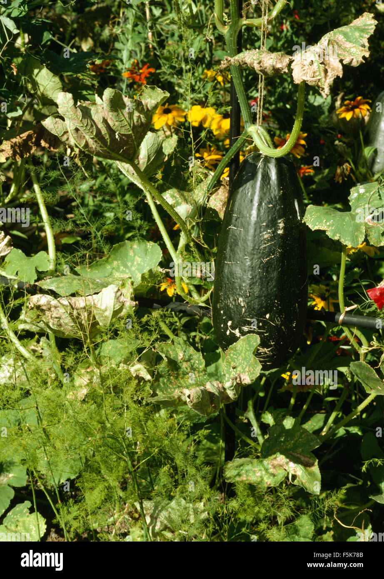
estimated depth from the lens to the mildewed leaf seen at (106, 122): 125.0 centimetres
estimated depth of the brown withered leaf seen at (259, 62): 112.7 centimetres
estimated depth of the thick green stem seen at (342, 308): 134.5 centimetres
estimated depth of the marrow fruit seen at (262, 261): 125.0 centimetres
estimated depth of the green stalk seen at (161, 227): 145.2 centimetres
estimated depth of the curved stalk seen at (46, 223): 159.6 centimetres
